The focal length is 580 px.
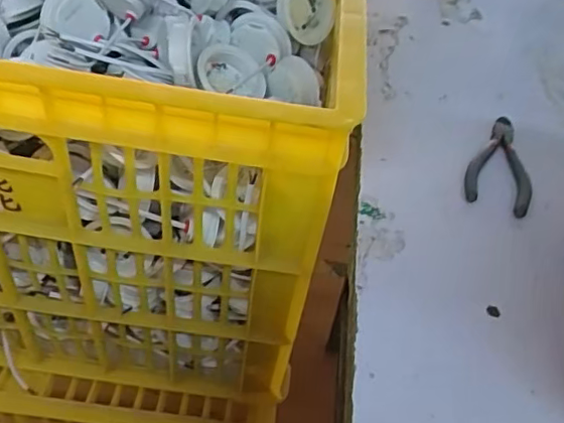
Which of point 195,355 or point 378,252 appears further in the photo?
point 195,355

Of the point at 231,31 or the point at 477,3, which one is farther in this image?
the point at 477,3

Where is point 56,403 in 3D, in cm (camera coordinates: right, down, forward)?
(-26.7, 22.8, 68.6)

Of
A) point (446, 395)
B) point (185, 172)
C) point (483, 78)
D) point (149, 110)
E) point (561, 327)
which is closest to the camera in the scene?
point (446, 395)

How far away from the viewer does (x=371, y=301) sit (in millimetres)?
373

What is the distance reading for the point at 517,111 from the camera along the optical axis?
1.832 ft

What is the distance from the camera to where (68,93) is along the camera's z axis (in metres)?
0.411

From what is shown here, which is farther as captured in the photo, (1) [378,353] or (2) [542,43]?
(2) [542,43]

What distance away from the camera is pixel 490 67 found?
60.5 cm

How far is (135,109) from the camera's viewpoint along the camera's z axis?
0.425 m

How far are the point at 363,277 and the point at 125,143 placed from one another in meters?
0.202

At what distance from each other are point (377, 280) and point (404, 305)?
2.5cm

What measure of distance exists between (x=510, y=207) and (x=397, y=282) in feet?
0.407

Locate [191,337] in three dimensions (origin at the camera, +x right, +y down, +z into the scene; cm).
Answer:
(-10.4, 14.6, 66.7)

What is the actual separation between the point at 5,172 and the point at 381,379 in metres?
0.353

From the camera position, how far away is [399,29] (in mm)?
652

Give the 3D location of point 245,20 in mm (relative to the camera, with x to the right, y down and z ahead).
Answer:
(-39, -204, 619)

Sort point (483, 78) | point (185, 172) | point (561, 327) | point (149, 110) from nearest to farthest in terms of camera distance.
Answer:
1. point (561, 327)
2. point (149, 110)
3. point (185, 172)
4. point (483, 78)

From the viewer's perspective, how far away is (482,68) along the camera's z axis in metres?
0.603

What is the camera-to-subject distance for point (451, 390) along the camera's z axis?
0.334 metres

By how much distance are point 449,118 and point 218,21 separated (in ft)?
0.892

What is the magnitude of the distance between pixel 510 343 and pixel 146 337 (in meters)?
0.441

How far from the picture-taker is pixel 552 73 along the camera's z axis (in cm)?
61.7
